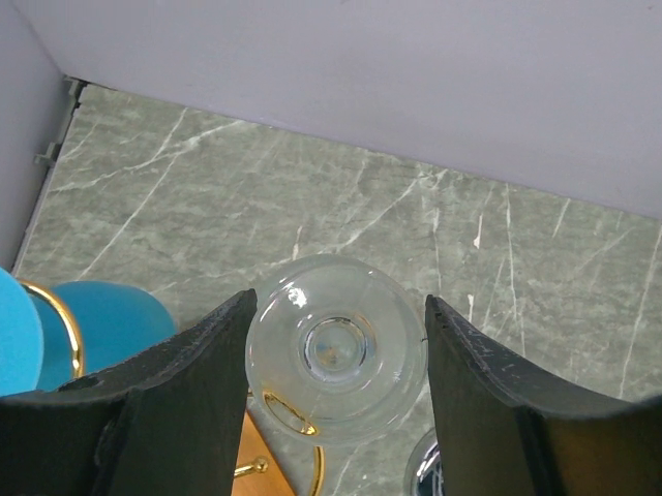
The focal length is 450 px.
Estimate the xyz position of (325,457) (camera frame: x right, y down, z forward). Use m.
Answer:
(-0.005, 0.226, 0.481)

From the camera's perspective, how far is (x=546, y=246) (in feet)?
1.856

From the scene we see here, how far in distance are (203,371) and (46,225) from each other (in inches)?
19.74

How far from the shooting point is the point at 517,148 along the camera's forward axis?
1.677 feet

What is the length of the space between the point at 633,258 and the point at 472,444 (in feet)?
2.061

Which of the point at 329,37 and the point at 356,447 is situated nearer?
the point at 329,37

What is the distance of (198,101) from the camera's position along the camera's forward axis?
54.9 centimetres

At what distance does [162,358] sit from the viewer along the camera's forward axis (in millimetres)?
93

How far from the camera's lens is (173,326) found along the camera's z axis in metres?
0.328

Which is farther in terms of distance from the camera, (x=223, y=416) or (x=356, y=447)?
(x=356, y=447)

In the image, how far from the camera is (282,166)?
1.807ft

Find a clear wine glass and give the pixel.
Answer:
(335, 350)

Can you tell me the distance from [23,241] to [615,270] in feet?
2.409

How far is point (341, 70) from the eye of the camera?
447 mm

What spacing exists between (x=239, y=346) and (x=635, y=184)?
0.586 meters

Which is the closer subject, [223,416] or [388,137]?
[223,416]

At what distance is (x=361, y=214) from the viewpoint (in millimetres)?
548

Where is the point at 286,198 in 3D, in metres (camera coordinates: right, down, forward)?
(-0.053, -0.059, 0.542)
